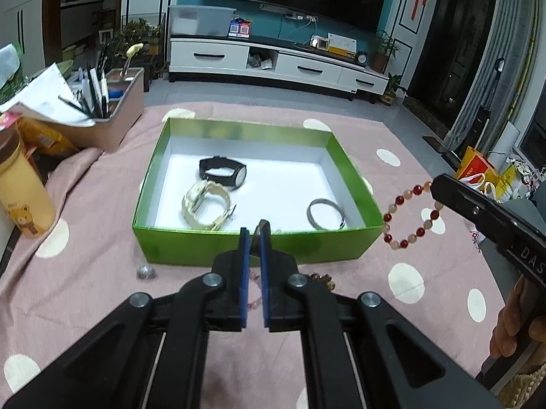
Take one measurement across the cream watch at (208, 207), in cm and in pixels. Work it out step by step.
Physical size ≈ 5.8 cm
Edge pixels: (189, 190), (224, 222)
Size in the image = √((224 - 189)² + (222 - 190)²) = 47 px
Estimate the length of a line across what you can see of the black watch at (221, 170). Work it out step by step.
Physical size ≈ 7.3 cm
Edge pixels: (199, 163), (244, 178)
Size in the image = √((244 - 199)² + (178 - 163)²) = 47 px
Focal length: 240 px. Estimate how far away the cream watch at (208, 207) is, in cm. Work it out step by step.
Depth = focal length · physical size / size in the image = 240 · 5.8 / 47 = 29.6 cm
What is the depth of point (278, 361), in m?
0.179
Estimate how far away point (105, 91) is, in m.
0.340
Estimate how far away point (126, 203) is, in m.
0.293
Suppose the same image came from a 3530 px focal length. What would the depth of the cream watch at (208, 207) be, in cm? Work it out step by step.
Depth = focal length · physical size / size in the image = 3530 · 5.8 / 47 = 435.6 cm
